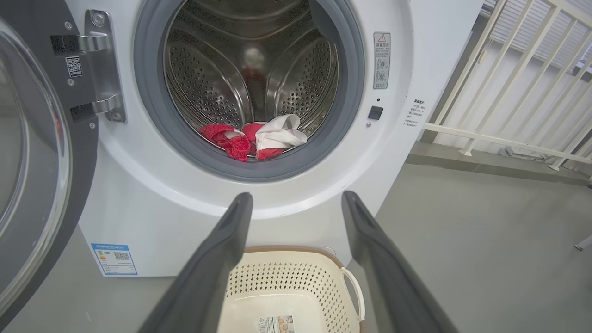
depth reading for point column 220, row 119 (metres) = 0.709
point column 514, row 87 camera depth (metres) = 1.333
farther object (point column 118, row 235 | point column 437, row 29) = point column 118, row 235
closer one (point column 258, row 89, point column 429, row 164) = point column 258, row 89
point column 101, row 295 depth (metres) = 0.488
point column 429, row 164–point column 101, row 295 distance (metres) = 1.779
